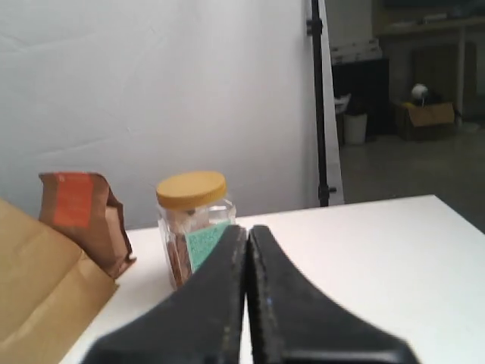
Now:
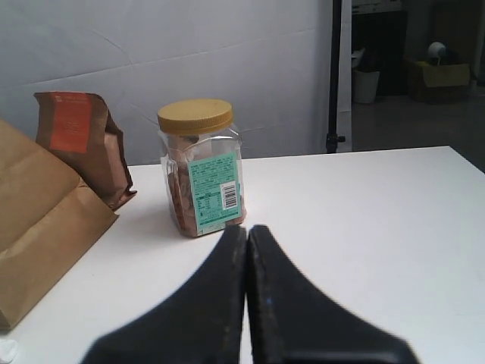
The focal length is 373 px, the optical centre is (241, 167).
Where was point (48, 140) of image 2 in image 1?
[51, 217]
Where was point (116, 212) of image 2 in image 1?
[116, 281]
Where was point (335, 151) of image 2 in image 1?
[327, 203]
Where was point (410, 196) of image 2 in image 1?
[399, 250]
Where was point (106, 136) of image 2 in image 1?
[107, 209]
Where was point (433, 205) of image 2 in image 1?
[421, 257]
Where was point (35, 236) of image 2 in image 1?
[41, 316]
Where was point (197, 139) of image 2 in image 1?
[194, 211]
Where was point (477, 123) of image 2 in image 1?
[466, 159]
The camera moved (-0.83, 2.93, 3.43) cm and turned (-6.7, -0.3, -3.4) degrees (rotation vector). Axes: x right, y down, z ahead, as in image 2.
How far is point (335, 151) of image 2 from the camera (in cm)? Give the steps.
Match in image 1: (327, 203)
Lens distortion: small
Without the rotation = (327, 203) rotated by (6.7, 0.3, 3.4) degrees = (328, 164)
Parallax in y = 164 - 151 = 13 px
Pixels from centre = 164 - 167 = -3 px
Depth = (focal length * move down - pixels from centre * move ahead) / parallax = (373 * 2.93 - (-3) * 3.43) / 13 = (1092.89 - (-10.29)) / 13 = 1103.18 / 13 = 84.9 cm
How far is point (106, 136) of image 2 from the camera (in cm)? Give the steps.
Match in image 1: (107, 209)
Lens distortion: small
Without the rotation = (107, 209) rotated by (6.7, 0.3, 3.4) degrees = (109, 157)
Parallax in y = 157 - 136 = 21 px
Pixels from centre = 157 - 167 = -10 px
Depth = (focal length * move down - pixels from centre * move ahead) / parallax = (373 * 2.93 - (-10) * 3.43) / 21 = (1092.89 - (-34.3)) / 21 = 1127.19 / 21 = 53.7 cm
